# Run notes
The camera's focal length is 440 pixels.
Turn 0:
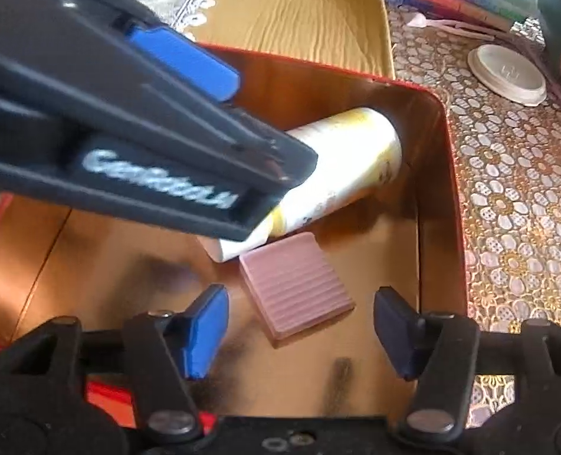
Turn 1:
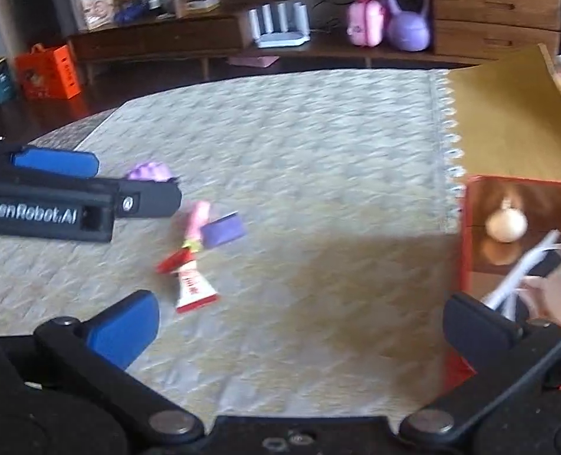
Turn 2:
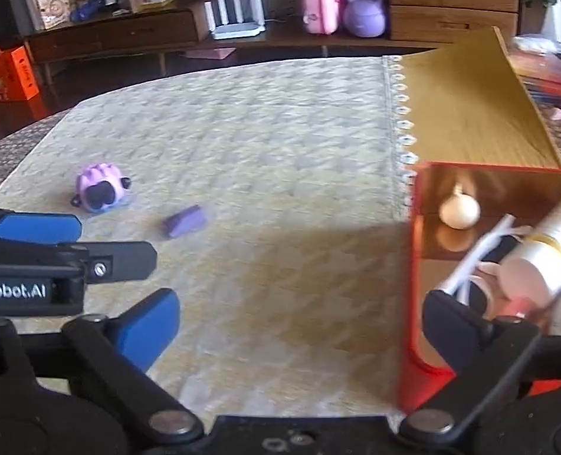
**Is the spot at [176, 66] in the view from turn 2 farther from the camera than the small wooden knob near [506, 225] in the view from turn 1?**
Yes.

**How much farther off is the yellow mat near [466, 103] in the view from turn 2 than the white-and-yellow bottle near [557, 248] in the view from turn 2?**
Around 25.8 centimeters.

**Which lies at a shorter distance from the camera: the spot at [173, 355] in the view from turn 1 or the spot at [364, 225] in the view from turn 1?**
The spot at [173, 355] in the view from turn 1.

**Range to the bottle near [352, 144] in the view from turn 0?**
Around 20.3 centimeters.

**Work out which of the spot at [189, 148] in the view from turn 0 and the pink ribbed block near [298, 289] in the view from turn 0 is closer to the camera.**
The spot at [189, 148] in the view from turn 0.

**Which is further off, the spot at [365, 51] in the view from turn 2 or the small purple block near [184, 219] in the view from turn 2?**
The spot at [365, 51] in the view from turn 2.

